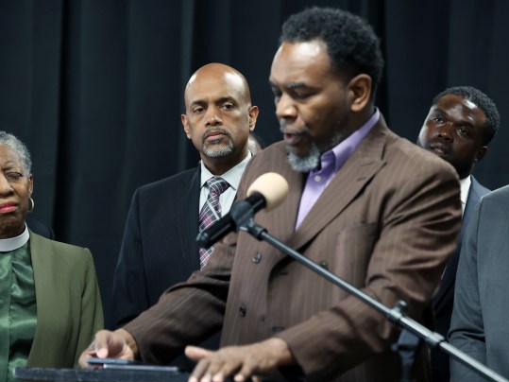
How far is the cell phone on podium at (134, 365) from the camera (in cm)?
437.1
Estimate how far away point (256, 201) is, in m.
4.46
